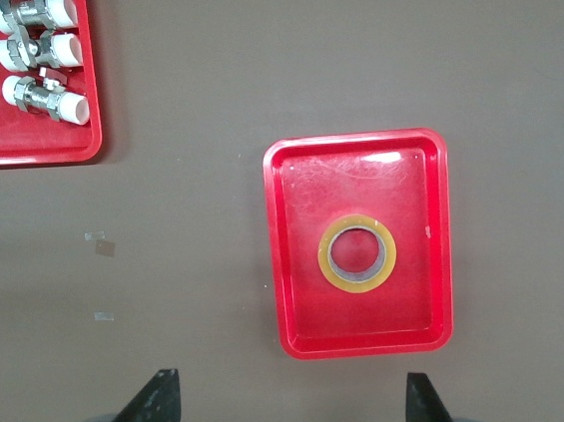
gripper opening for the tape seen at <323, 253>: 11.2 cm
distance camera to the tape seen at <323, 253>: 55.9 cm
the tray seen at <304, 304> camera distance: 61.6 cm
